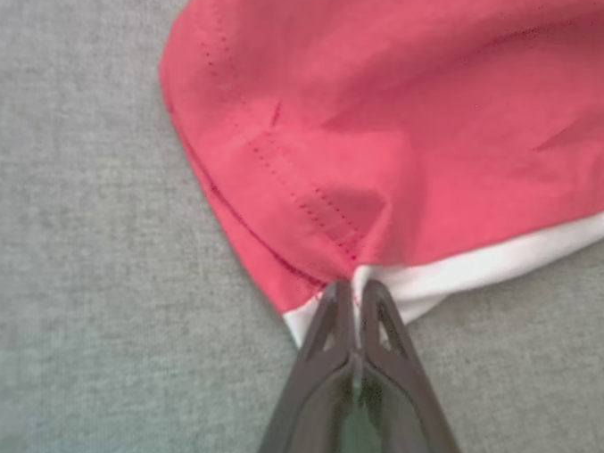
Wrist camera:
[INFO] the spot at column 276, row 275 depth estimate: 10.1 cm.
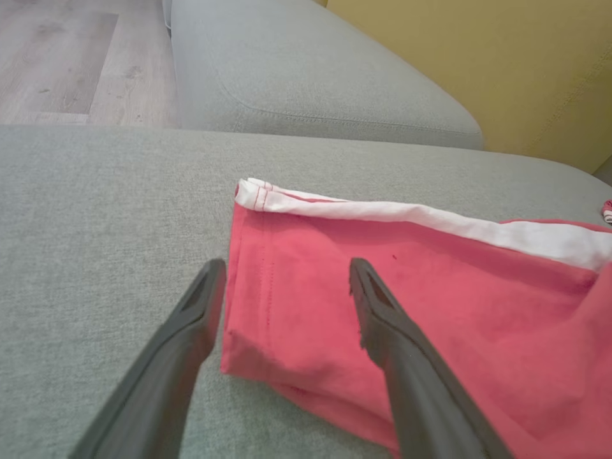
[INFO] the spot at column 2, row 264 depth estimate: 13.5 cm.
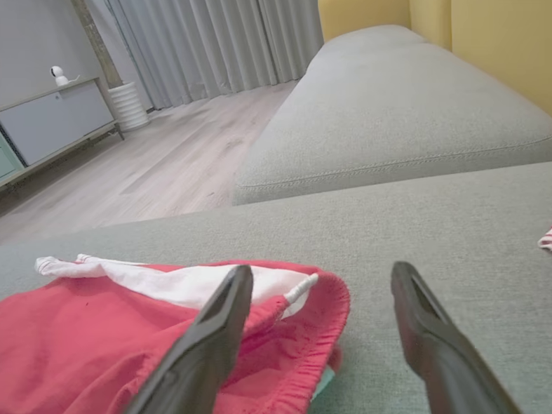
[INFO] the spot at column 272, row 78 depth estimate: 360.9 cm.
